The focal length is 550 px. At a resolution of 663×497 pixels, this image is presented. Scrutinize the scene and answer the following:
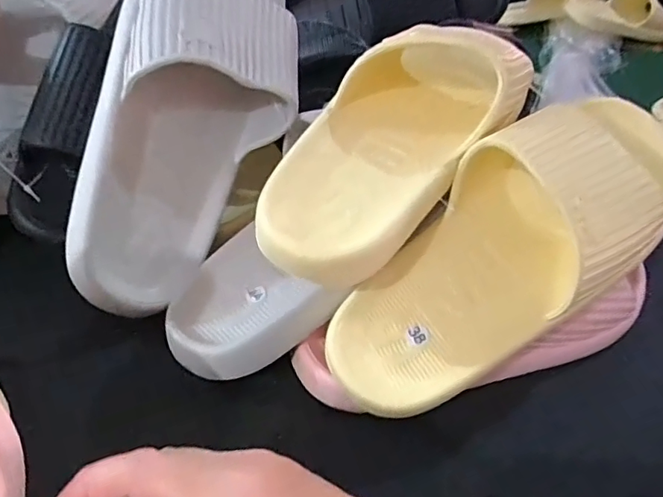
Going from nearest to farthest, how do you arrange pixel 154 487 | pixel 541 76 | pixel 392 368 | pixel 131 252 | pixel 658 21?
pixel 154 487 < pixel 392 368 < pixel 131 252 < pixel 541 76 < pixel 658 21

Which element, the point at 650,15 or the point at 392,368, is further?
the point at 650,15

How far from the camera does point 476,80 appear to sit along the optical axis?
0.39 metres

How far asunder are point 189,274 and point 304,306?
0.08 m

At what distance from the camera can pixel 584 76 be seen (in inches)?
35.75

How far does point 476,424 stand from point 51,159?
1.029 ft

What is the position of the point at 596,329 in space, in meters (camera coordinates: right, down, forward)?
(0.167, 0.052, 0.351)

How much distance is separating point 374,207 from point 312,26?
0.37 metres

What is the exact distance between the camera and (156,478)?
18.8 cm

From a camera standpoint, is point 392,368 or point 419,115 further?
point 419,115

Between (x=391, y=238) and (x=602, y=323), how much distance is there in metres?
0.16

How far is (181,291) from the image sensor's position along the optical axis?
0.35 metres

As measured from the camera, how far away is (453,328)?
30.6cm

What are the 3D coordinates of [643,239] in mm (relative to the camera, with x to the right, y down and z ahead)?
(170, -5, 306)

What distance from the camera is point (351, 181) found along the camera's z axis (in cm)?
31.6

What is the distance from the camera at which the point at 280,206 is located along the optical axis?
290 mm

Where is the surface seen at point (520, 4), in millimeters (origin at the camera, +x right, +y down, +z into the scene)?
(388, -501, 1155)

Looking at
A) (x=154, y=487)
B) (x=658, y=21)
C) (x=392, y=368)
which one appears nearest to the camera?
(x=154, y=487)

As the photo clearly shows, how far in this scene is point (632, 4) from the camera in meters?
1.11

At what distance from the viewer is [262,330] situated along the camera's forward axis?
1.077 feet

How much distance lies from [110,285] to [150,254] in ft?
0.11

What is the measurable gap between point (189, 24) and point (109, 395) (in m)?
0.23
